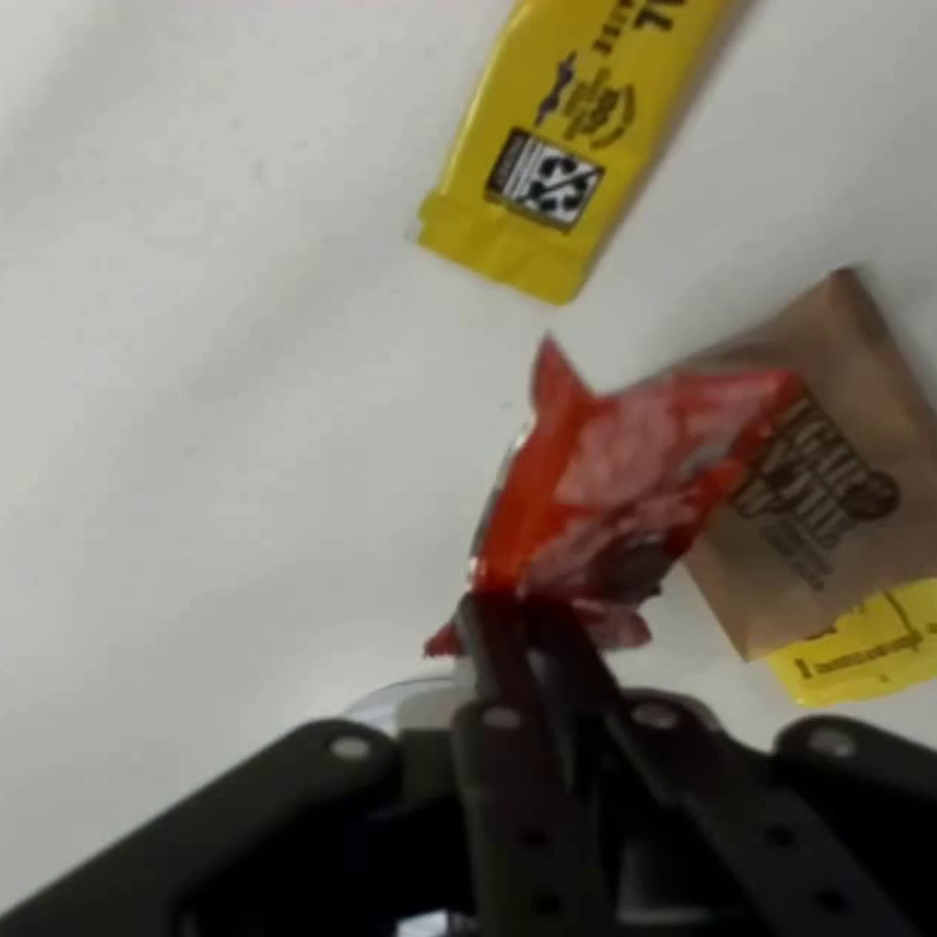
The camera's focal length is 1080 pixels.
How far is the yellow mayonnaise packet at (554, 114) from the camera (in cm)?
16.3
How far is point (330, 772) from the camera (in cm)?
11.5
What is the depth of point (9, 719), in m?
0.28
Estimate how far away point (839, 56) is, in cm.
15.5
